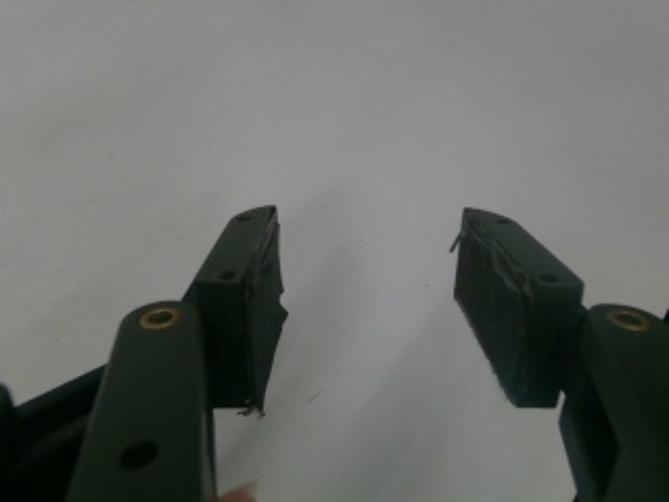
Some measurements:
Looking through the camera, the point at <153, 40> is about 17 cm away.
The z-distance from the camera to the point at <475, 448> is 15 cm.
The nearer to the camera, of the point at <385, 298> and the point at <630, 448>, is the point at <630, 448>.
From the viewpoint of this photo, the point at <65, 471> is 7 cm away.
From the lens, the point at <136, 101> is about 16 cm away.
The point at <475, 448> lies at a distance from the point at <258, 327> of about 10 cm.
